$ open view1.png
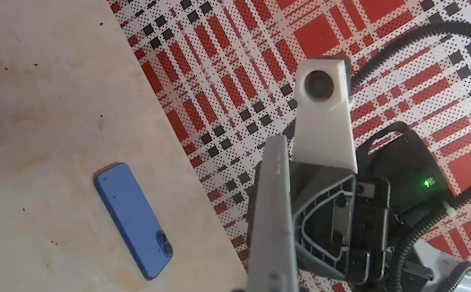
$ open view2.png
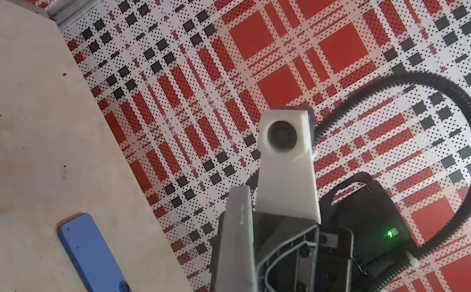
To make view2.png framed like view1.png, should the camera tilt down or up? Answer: down
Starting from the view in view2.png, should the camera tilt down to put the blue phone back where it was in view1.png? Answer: yes
